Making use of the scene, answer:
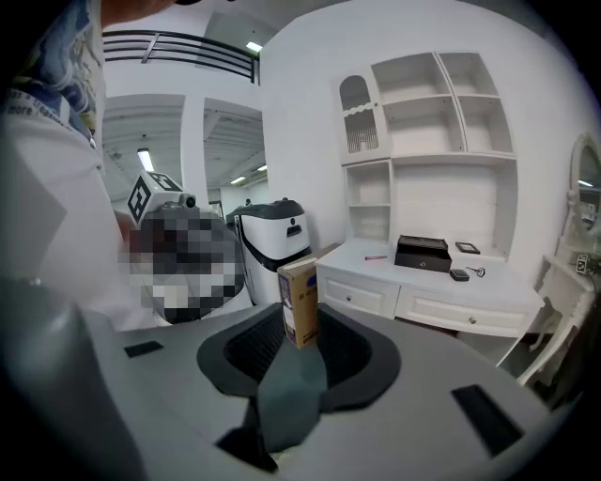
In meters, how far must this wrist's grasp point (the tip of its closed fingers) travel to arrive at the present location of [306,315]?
0.89

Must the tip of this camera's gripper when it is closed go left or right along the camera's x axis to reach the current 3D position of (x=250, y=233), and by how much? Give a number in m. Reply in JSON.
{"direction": "left", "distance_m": 0.366}

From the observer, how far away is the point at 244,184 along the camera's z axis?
16.705ft

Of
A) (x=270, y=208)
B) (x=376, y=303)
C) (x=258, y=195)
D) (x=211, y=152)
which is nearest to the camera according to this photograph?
(x=376, y=303)

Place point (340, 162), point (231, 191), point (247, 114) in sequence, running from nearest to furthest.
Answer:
1. point (340, 162)
2. point (247, 114)
3. point (231, 191)

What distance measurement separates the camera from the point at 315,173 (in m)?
1.24

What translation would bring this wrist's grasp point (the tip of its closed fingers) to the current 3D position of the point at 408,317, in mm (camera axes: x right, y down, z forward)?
(419, 255, 319)

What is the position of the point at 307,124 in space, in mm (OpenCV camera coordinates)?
(58, -1065, 1144)

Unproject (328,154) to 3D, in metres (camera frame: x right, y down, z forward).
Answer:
(0.227, -0.697, 1.098)

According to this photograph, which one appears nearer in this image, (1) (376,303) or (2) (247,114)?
(1) (376,303)

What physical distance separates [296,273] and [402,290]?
0.51m

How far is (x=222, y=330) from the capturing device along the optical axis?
6.4 centimetres

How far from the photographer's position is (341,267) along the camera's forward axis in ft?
2.00

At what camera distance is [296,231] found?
1.09 metres

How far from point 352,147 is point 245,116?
1757 millimetres

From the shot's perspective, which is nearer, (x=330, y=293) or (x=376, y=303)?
(x=376, y=303)

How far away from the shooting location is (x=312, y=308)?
87.7cm

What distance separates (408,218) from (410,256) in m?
0.47

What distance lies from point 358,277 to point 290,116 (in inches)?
64.47

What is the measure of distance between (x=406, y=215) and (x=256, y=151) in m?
3.76

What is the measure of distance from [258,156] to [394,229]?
3.93 meters

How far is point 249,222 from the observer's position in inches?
39.34

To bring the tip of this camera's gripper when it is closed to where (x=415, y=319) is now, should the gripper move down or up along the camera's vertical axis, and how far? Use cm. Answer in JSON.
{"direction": "down", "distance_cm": 26.3}

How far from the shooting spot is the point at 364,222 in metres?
1.03

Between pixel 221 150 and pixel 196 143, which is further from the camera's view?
pixel 221 150

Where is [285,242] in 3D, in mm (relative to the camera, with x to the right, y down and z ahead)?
(-111, 43, 1017)

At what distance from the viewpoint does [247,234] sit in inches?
39.96
